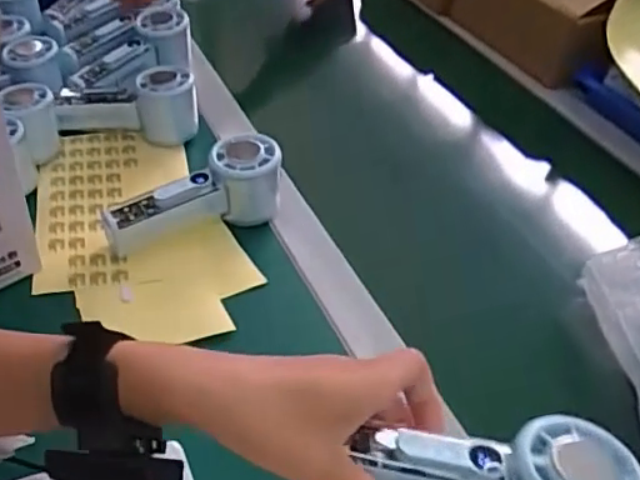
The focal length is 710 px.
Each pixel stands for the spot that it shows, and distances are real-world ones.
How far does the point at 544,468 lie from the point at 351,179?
0.82 m

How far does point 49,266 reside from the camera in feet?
1.81

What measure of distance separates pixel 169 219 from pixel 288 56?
0.54 m

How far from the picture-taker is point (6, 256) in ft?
1.66

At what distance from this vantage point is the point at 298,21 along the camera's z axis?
0.98m

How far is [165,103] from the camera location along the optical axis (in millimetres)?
659

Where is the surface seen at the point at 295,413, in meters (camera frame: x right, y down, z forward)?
(-0.012, 0.080, 0.325)

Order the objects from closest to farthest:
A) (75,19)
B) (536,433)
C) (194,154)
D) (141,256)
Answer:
(536,433) < (141,256) < (194,154) < (75,19)

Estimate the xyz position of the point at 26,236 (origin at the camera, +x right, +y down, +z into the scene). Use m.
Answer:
(-0.223, -0.004, 0.513)

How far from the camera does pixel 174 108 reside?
669 mm

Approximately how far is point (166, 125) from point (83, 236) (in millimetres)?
159

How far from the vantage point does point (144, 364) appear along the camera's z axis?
0.33 meters

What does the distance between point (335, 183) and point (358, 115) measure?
0.13 metres

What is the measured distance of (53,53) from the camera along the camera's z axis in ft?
2.28

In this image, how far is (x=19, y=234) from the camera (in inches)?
19.94

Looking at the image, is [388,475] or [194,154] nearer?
[388,475]

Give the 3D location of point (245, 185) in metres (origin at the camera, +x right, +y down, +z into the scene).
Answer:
(-0.061, -0.043, 0.576)

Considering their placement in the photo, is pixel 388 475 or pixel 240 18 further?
pixel 240 18

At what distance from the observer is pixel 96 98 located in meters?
0.66

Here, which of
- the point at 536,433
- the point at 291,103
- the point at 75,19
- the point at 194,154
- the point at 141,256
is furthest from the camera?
the point at 291,103

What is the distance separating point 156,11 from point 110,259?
1.063 feet

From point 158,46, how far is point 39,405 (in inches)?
19.91

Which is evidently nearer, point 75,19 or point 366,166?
point 75,19
